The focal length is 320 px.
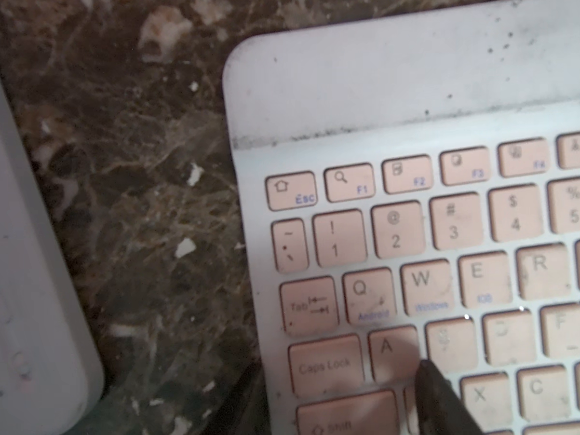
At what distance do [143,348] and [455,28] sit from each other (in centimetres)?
12.4

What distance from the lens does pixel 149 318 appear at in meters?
0.104

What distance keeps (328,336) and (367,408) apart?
0.022m

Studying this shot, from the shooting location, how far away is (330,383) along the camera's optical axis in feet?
0.306

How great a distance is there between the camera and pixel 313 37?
8.9cm

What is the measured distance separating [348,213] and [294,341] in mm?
37

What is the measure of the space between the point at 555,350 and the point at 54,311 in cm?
13.7

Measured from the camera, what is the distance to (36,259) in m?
0.099

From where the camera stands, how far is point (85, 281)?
0.345 ft

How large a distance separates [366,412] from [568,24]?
11.7 cm

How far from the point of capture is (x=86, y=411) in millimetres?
103

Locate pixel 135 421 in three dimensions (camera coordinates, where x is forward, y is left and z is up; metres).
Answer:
(0.107, 0.044, -0.055)

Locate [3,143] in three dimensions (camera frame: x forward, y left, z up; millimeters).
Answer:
(100, 76, 19)

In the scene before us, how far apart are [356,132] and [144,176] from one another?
61 millimetres

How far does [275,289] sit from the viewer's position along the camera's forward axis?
9.3 cm

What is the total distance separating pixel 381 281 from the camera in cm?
8.9

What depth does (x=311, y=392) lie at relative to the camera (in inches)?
3.70

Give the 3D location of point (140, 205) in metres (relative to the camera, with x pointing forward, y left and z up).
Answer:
(0.101, 0.042, 0.004)
